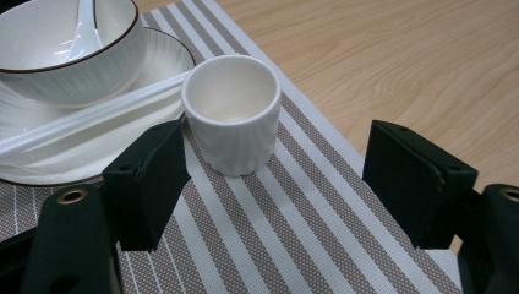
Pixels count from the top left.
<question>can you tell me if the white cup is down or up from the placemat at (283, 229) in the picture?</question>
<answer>Up</answer>
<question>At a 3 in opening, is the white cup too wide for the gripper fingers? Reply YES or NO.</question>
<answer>NO</answer>
